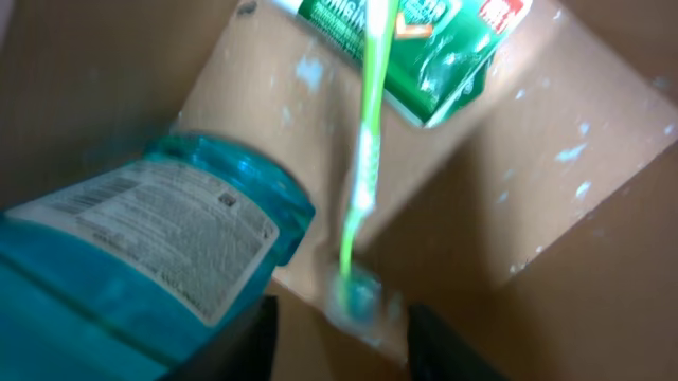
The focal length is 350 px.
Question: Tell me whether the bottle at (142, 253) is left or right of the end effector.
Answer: left

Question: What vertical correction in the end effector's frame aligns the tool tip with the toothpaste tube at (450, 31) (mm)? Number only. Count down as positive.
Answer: -70

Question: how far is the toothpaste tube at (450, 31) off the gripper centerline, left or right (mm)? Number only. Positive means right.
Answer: 38

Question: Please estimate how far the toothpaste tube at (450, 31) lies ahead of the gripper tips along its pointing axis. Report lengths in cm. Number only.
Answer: 5.7

